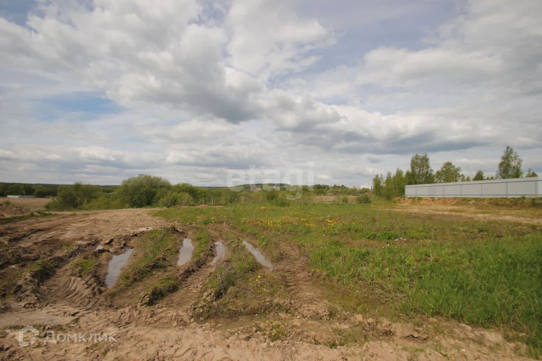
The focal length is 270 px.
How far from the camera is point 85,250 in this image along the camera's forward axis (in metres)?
10.5

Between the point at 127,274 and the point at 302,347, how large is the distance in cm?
548

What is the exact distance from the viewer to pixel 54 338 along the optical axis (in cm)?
411

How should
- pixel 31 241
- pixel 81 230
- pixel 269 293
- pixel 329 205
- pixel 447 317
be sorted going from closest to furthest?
pixel 447 317, pixel 269 293, pixel 31 241, pixel 81 230, pixel 329 205

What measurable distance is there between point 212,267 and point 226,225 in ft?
31.2

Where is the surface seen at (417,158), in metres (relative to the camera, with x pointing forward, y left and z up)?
(58.59, -32.33, 4.92)

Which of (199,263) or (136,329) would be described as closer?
(136,329)

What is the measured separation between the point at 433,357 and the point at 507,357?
99cm

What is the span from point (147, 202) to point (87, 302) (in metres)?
46.9

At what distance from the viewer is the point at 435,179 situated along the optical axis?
59.2 meters

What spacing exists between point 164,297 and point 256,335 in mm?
2709

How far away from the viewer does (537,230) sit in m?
12.5

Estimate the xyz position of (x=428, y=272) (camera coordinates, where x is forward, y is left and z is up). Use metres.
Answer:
(6.17, -3.67, -2.13)

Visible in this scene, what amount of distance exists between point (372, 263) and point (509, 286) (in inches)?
111

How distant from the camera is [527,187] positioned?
3080 centimetres

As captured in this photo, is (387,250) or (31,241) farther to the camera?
(31,241)

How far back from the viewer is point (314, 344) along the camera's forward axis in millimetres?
4035

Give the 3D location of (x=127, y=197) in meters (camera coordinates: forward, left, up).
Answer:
(46.44, 25.13, -3.01)

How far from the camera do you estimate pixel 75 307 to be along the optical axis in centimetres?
541

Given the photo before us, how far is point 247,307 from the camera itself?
5316 mm

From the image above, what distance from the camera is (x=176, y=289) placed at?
21.0ft

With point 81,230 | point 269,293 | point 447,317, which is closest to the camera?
point 447,317

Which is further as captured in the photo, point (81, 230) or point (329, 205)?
point (329, 205)
